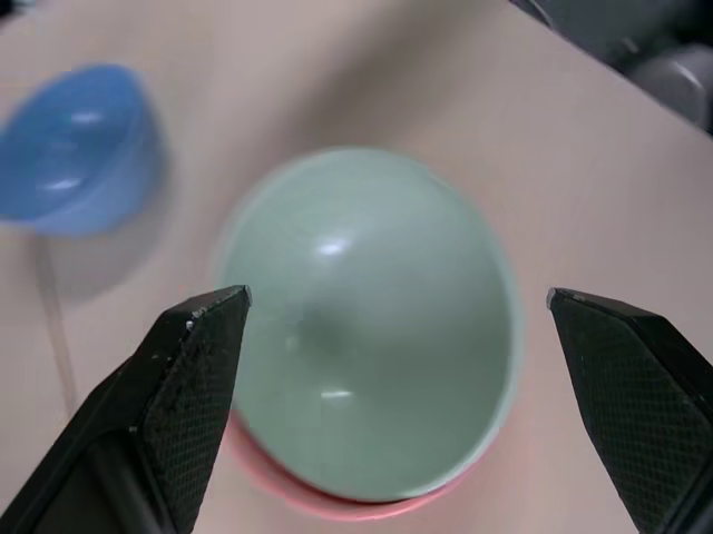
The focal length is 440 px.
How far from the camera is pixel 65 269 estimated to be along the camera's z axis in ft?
1.015

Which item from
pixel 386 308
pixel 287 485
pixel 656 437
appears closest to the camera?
pixel 656 437

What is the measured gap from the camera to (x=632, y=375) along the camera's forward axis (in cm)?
7.2

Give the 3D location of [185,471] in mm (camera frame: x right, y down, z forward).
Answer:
(-26, 31, 67)

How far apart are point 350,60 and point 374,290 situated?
20.7 cm

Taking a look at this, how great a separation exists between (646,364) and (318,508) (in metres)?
0.126

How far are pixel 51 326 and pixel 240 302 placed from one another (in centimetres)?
26.9

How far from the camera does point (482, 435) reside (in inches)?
5.31

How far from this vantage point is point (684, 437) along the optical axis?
2.40 inches

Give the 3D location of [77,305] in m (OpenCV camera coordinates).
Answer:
(-0.186, 0.025, 0.293)

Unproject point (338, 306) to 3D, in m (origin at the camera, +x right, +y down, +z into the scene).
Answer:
(-0.008, 0.018, 0.207)

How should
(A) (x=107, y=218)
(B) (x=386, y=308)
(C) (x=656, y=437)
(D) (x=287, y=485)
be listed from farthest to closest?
(A) (x=107, y=218) > (B) (x=386, y=308) > (D) (x=287, y=485) > (C) (x=656, y=437)

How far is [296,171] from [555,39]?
0.715 feet

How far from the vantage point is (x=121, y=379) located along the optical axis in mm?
62

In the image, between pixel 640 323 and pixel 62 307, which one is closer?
pixel 640 323

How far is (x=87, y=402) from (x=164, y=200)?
278mm

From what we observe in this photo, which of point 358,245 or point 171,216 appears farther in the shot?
point 171,216

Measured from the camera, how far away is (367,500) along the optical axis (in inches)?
5.81

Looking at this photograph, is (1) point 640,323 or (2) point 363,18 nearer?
(1) point 640,323

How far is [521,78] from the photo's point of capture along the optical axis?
0.920ft

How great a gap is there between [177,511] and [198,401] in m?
0.016

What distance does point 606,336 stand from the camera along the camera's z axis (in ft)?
0.254

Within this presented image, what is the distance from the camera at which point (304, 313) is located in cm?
20.6
